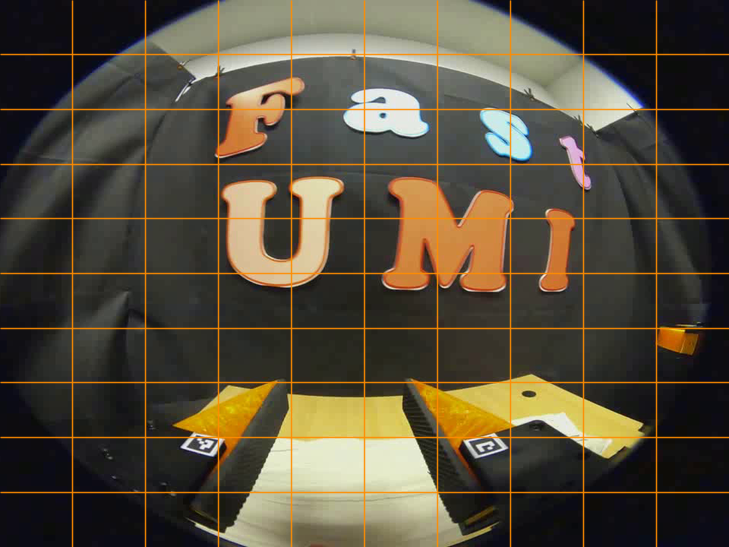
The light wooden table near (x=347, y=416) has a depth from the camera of 0.495 meters.
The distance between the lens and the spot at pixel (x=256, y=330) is 0.587 meters.
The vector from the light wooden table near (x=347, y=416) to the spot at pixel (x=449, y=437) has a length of 0.529 meters.
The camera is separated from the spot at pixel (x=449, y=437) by 0.077 meters.
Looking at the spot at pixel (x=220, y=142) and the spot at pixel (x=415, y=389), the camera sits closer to the spot at pixel (x=415, y=389).
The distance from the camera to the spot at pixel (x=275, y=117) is 0.566 meters.
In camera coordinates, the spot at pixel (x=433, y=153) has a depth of 0.612 meters.
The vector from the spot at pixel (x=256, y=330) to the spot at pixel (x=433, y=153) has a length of 0.758 meters.
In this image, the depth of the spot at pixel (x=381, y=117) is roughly 0.606 meters.
